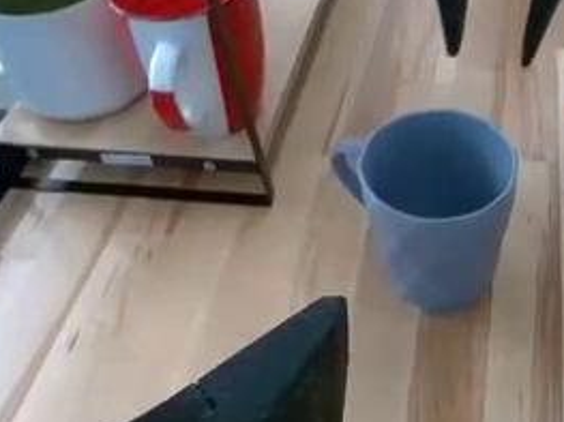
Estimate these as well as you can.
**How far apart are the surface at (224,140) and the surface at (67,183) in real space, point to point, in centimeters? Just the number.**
13.8

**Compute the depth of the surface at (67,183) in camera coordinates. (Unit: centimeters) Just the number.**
56.2

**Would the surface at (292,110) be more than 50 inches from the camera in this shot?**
no

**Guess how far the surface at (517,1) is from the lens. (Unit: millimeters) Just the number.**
638

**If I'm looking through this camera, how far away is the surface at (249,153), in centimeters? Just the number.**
48.5

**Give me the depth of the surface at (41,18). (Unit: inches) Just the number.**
18.3

